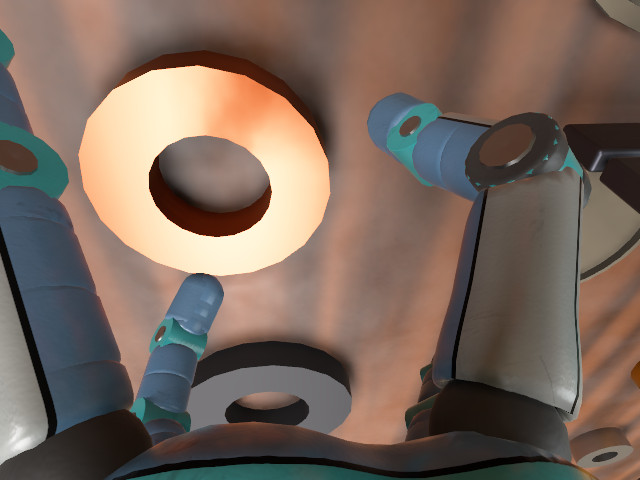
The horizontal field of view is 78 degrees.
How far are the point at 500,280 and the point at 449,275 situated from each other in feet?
0.616

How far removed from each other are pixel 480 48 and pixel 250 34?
0.086m

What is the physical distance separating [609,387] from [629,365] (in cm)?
3.5

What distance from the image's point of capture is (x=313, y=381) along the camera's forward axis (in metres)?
0.258

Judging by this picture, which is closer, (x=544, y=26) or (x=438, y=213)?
(x=544, y=26)

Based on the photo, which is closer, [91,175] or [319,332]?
[91,175]

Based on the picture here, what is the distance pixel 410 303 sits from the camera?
24.4 centimetres

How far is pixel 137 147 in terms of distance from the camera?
143 millimetres

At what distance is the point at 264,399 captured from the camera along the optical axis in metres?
0.302

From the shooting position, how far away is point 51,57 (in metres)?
0.137

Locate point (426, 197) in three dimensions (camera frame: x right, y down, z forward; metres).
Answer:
(0.052, -0.021, 0.192)

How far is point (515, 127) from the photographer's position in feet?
0.207

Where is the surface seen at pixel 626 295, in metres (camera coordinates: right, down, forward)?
(0.203, 0.037, 0.260)

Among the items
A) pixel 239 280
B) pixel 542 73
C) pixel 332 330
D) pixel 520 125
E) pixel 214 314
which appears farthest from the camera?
pixel 332 330

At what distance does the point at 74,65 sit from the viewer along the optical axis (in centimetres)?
14.0

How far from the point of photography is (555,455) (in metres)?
0.039

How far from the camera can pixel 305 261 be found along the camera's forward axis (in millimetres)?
212

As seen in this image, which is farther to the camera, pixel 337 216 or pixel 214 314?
pixel 337 216

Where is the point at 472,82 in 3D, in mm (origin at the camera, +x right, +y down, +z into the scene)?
(61, -63, 158)

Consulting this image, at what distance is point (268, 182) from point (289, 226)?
0.076ft

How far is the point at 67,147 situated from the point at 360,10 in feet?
0.412

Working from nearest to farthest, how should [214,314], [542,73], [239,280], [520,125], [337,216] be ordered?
[520,125]
[214,314]
[542,73]
[337,216]
[239,280]
